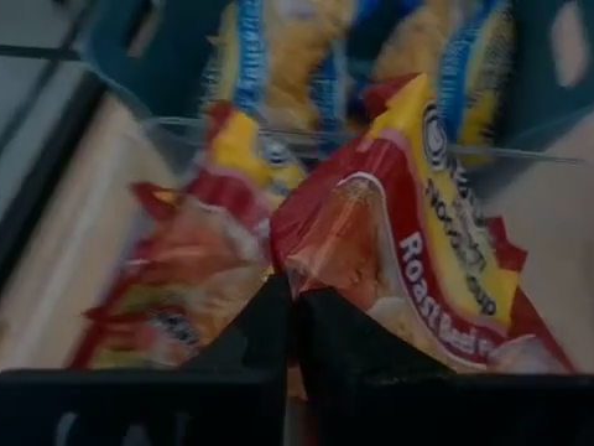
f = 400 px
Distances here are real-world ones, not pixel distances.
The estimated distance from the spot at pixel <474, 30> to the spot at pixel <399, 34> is 0.05 meters.
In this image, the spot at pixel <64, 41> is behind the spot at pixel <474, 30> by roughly 1.61 meters.
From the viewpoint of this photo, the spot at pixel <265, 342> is 0.07 meters away.
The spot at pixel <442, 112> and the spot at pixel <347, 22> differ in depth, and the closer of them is the spot at pixel <347, 22>.
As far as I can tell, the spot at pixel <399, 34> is 0.28 meters from the camera.
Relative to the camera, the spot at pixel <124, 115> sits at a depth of 0.33 meters.
